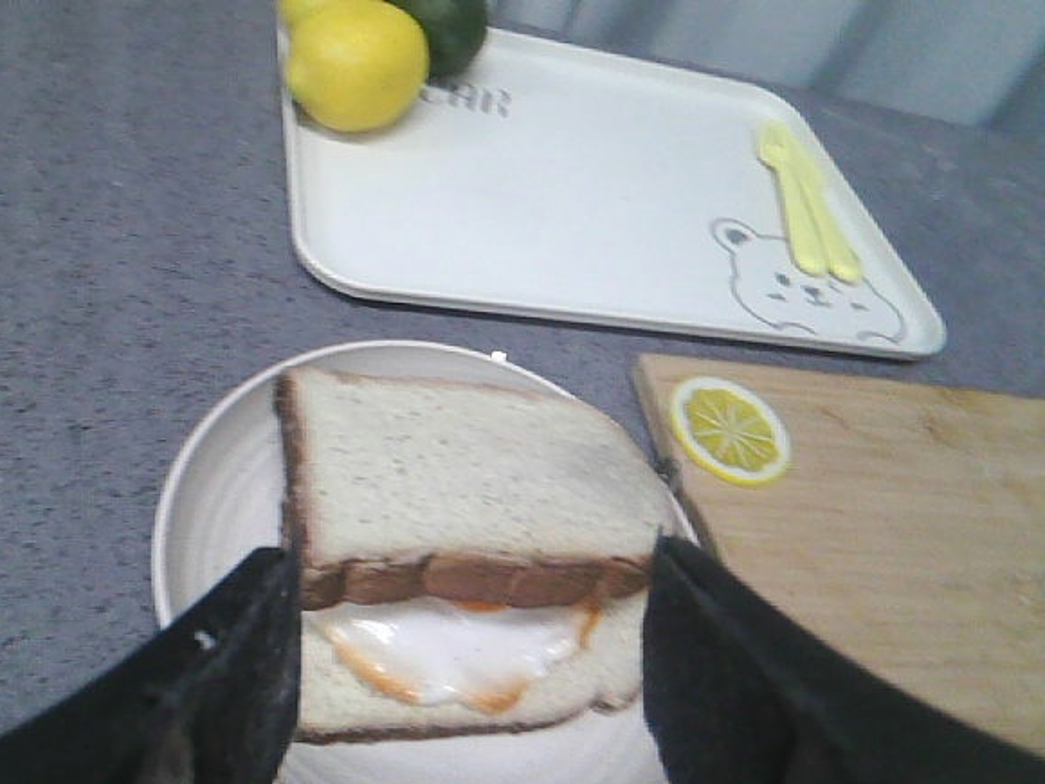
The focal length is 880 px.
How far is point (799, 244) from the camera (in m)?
0.543
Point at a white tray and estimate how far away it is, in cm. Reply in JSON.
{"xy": [582, 184], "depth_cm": 52.8}
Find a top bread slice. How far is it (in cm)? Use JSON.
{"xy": [458, 491], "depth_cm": 29.8}
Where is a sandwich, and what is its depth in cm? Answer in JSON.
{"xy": [474, 523], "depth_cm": 28.7}
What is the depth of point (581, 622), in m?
0.310
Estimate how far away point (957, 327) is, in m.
0.545
